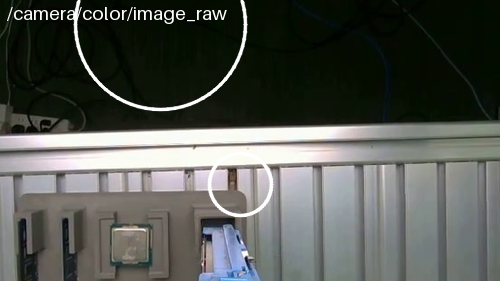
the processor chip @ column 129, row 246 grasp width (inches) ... 1.4
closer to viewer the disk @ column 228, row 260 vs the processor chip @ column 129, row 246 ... disk
